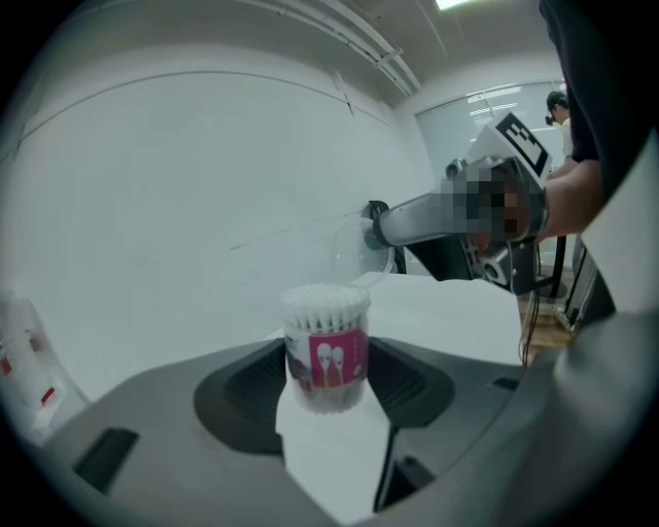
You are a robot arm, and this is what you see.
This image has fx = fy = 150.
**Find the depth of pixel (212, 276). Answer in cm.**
It's about 55.0 centimetres away.

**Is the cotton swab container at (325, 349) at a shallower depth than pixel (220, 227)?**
yes

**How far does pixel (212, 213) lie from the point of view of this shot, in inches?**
Somewhere near 21.3 inches.

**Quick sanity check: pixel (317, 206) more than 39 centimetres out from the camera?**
yes

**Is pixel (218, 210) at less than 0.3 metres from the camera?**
no

